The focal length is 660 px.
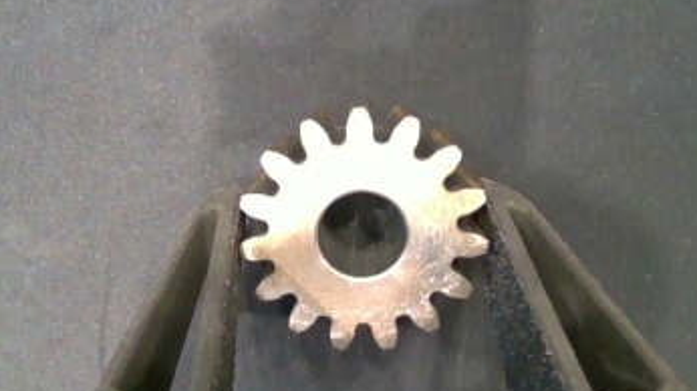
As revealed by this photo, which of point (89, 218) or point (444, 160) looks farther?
point (89, 218)

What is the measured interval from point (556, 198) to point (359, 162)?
45 millimetres

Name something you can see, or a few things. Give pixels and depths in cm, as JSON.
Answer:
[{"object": "small silver metal gear", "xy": [363, 234], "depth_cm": 12.7}]

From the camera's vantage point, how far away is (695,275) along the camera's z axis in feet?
0.450

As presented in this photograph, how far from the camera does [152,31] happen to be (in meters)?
0.130

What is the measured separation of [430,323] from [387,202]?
0.080 feet

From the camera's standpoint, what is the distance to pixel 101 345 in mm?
145

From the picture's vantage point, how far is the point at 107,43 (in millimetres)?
130

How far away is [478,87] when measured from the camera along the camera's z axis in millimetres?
130

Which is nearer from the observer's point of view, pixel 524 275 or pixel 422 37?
pixel 524 275

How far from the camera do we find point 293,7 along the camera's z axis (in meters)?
0.128

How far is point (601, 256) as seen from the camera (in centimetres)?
13.7

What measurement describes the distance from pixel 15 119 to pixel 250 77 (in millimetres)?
52

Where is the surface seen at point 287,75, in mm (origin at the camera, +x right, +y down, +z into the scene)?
(-13, -24, 131)

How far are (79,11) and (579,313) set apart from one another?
10.8 centimetres

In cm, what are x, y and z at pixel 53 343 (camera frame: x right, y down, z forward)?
(-6.9, 3.4, 14.5)

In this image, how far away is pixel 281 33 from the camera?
0.423ft
